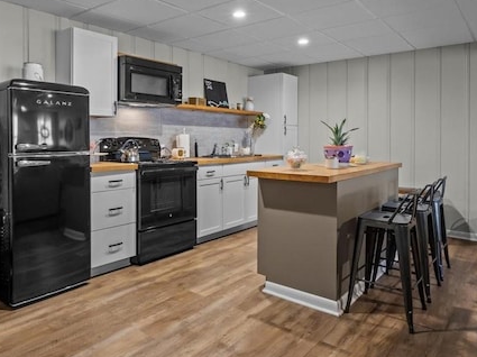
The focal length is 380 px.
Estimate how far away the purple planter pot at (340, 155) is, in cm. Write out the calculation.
Endpoints: (324, 154), (352, 154)
Actual size ≈ 24.9 cm
Size in pixels = 352 − 324 = 28 px
Depth = focal length × actual size / size in pixels = 380 × 24.9 / 28 = 337.9 cm
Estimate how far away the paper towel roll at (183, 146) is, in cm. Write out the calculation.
Endpoints: (183, 132), (183, 156)
Actual size ≈ 31.1 cm
Size in pixels = 156 − 132 = 24 px
Depth = focal length × actual size / size in pixels = 380 × 31.1 / 24 = 492.4 cm
